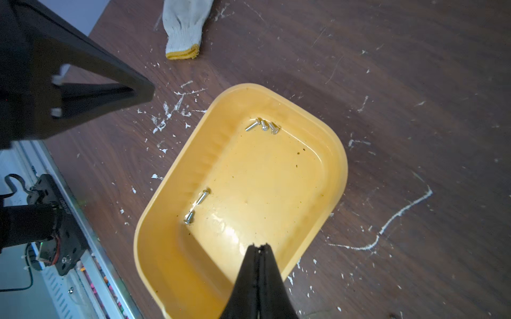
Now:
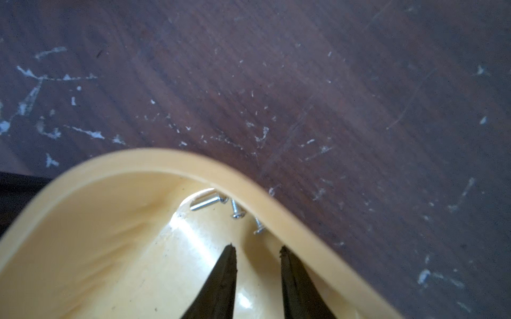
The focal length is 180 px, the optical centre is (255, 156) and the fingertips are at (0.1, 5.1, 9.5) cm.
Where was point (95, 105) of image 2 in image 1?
[204, 100]
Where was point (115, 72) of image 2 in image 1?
[212, 85]
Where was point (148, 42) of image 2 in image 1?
[224, 71]
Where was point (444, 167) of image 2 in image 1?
[353, 94]
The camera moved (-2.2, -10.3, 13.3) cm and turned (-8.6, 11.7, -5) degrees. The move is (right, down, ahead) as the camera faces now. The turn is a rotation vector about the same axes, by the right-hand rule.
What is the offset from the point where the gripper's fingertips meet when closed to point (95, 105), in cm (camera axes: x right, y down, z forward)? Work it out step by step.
Same point in image 1: (204, 100)
Lens distortion: small
With the camera's turn undone = (204, 100) rotated by (8.6, -11.7, 5) degrees = (163, 55)
Shift in x = 163 - 95 = 68 px
Pixels from centre = 163 - 255 = -92 px
Depth = (focal length · move right - pixels from centre · move ahead) / shift = (180 · (-2.2) - (-92) · 13.3) / 68 = (-396 - (-1223.6)) / 68 = 827.6 / 68 = 12.2 cm
Right of the camera ≈ -10.9 cm
Down from the camera ≈ -3.2 cm
Offset = (right, down, depth) - fingertips = (-10.9, -3.2, 12.2) - (0.1, 5.1, 9.5) = (-11.0, -8.3, 2.7) cm
Between the fingers? no
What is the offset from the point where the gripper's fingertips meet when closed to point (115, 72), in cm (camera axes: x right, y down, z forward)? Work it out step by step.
Same point in image 1: (212, 85)
Lens distortion: small
With the camera's turn undone = (212, 85) rotated by (8.6, -11.7, 5) degrees = (174, 39)
Shift in x = 174 - 115 = 59 px
Pixels from centre = 174 - 255 = -81 px
Depth = (focal length · move right - pixels from centre · move ahead) / shift = (180 · (-2.2) - (-81) · 13.3) / 59 = (-396 - (-1077.3)) / 59 = 681.3 / 59 = 11.5 cm
Right of the camera ≈ -9.0 cm
Down from the camera ≈ -5.1 cm
Offset = (right, down, depth) - fingertips = (-9.0, -5.1, 11.5) - (0.1, 5.1, 9.5) = (-9.1, -10.2, 2.0) cm
Between the fingers? no
